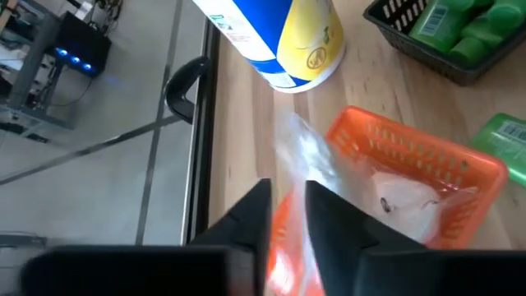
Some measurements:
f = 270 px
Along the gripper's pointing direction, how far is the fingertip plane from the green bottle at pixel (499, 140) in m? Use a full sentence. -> The forward distance from the fingertips along the gripper's axis to the green bottle at pixel (499, 140) is 0.077 metres.
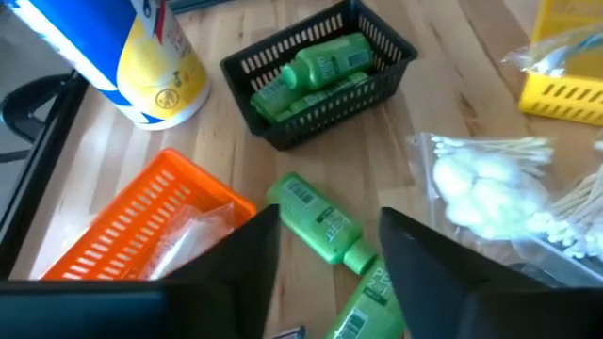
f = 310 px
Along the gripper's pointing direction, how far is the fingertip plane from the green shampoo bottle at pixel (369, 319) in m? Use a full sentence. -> The forward distance from the fingertips along the gripper's axis to the green shampoo bottle at pixel (369, 319) is 0.050 metres.
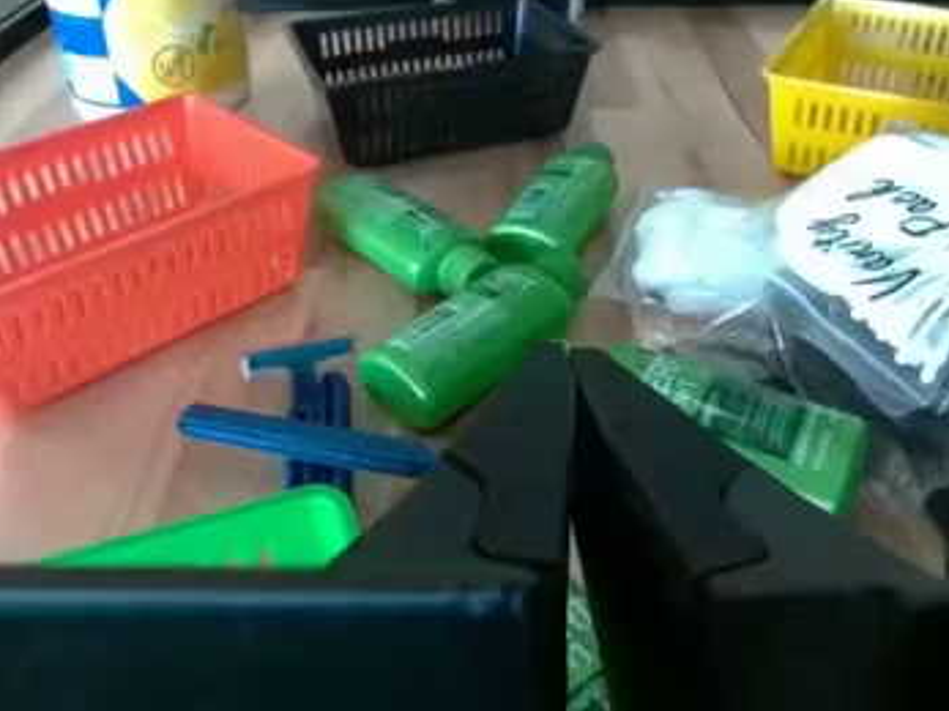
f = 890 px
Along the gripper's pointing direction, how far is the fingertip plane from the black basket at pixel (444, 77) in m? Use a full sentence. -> The forward distance from the fingertips along the gripper's axis to the black basket at pixel (444, 77) is 0.365 metres.
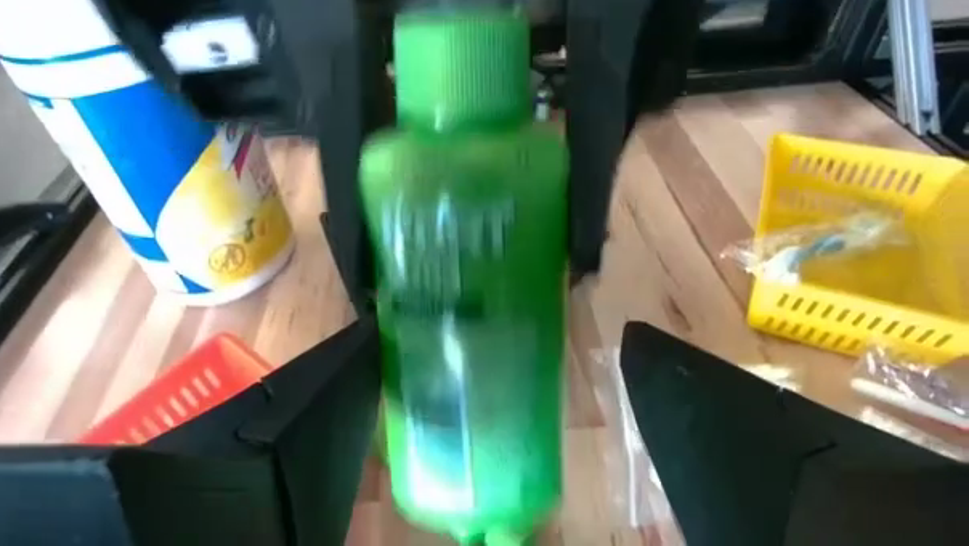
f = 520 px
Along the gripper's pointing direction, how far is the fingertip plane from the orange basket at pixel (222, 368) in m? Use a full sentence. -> The forward distance from the fingertips along the gripper's axis to the orange basket at pixel (222, 368) is 0.142 metres.
